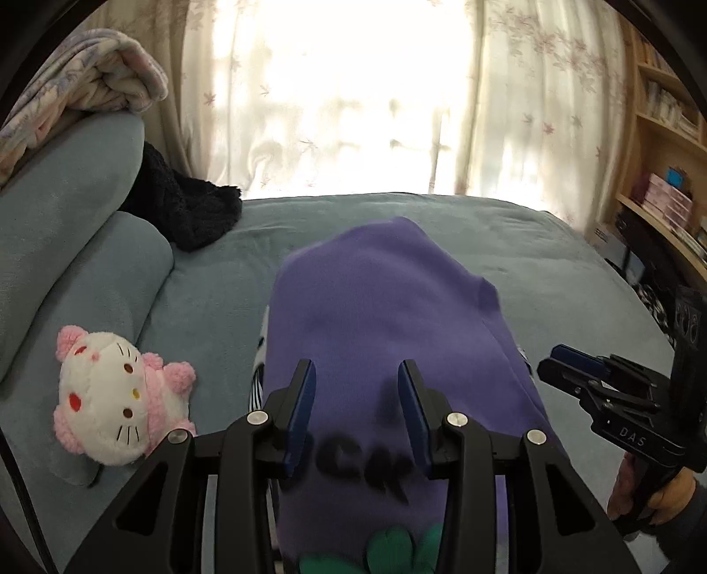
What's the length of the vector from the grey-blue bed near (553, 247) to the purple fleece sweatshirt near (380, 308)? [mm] 846 mm
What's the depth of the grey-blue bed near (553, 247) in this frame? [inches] 26.7 in
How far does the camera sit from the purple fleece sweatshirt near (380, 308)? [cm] 13.3 cm
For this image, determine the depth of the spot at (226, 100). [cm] 64.1 cm
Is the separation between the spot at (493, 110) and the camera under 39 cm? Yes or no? No
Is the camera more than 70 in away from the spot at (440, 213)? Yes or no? No
